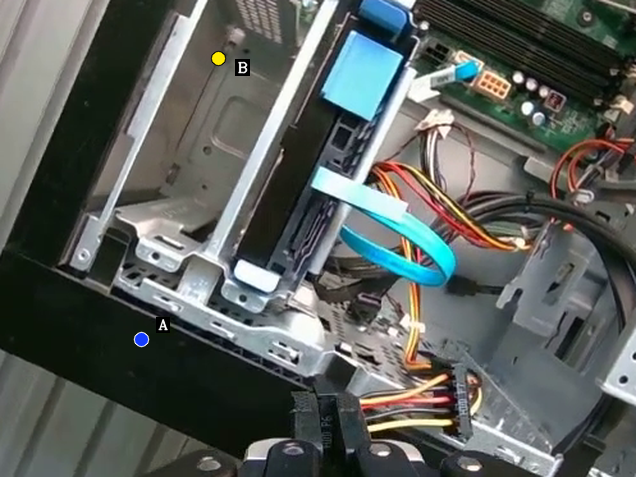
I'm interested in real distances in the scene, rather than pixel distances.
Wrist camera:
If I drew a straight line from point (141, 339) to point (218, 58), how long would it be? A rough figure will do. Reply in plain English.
Point (141, 339) and point (218, 58) are 21 cm apart.
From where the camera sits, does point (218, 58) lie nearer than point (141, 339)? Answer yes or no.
No
